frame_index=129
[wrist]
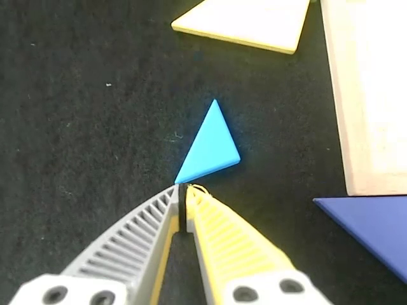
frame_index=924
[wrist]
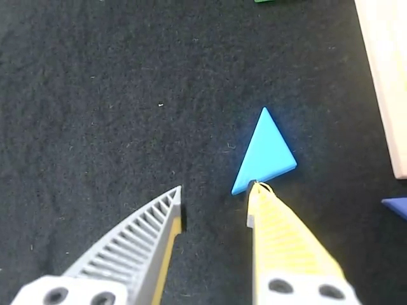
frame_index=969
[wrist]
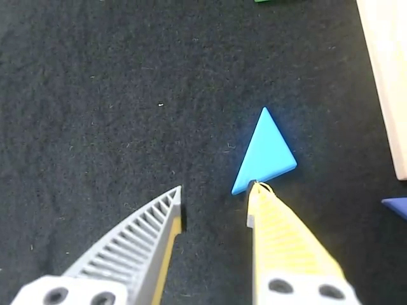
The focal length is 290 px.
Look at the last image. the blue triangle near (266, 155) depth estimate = 5.5 inches
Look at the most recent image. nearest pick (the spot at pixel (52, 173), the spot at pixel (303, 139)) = the spot at pixel (303, 139)
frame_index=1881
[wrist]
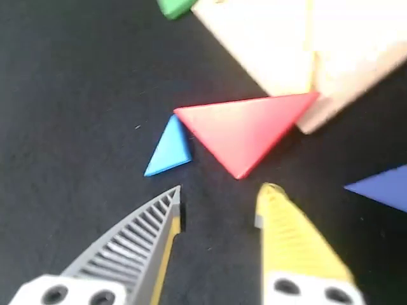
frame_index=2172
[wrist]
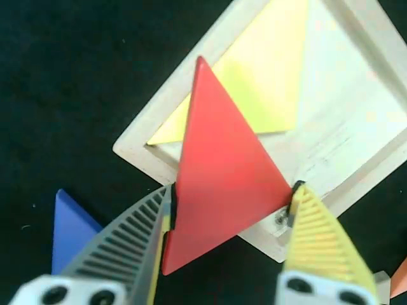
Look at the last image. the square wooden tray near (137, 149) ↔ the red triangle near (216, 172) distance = 1.7 inches
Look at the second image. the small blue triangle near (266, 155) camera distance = 5.5 inches
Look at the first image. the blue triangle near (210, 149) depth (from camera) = 5.5 inches
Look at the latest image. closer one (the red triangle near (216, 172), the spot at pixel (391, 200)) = the red triangle near (216, 172)
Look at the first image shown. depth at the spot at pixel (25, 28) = 6.7 inches
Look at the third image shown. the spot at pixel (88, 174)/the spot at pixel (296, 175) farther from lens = the spot at pixel (88, 174)
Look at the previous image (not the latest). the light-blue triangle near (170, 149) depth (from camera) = 7.8 inches
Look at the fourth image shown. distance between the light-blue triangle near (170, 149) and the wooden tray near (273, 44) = 3.7 inches
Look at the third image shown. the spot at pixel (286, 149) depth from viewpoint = 5.4 inches
